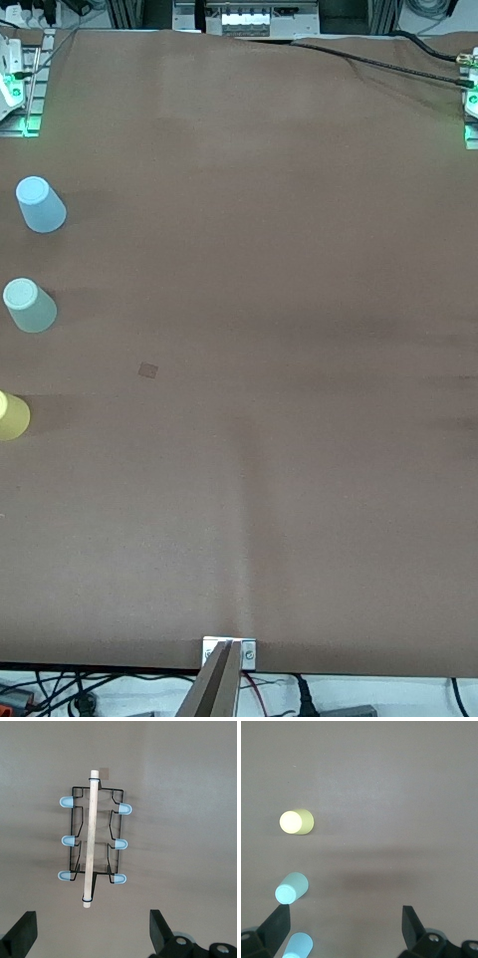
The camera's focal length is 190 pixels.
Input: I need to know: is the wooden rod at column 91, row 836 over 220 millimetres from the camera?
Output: yes
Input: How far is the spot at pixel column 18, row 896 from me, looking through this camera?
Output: Approximately 527 millimetres.
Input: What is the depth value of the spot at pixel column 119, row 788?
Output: 496 millimetres.
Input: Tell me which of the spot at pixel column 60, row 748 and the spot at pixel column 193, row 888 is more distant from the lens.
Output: Looks like the spot at pixel column 193, row 888.
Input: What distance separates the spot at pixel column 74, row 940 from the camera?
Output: Approximately 560 millimetres.
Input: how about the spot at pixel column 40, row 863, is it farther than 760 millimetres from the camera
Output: no
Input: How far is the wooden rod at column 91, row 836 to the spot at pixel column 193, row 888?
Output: Somewhere around 368 millimetres.
